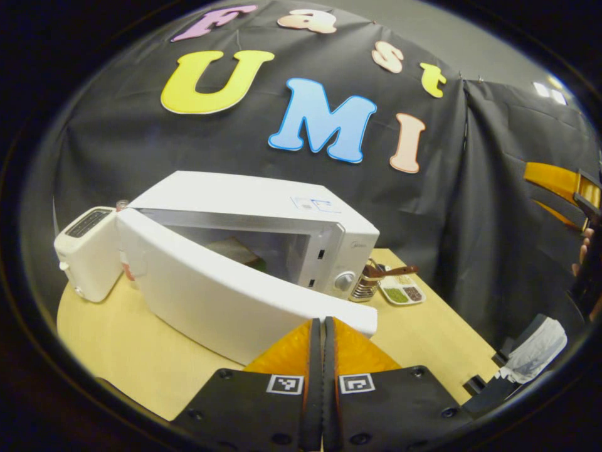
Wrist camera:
Seen from the camera, the sectioned dish at (401, 292) lies at a depth of 56 centimetres.
The distance from the camera to the white microwave at (271, 208) is 34 centimetres.
Depth comparison of the spot at pixel (478, 279) and the spot at pixel (200, 217): the farther is the spot at pixel (478, 279).
In the real scene, the spot at pixel (357, 239) and the white microwave at (271, 208) are separated by 16 centimetres, point to point.
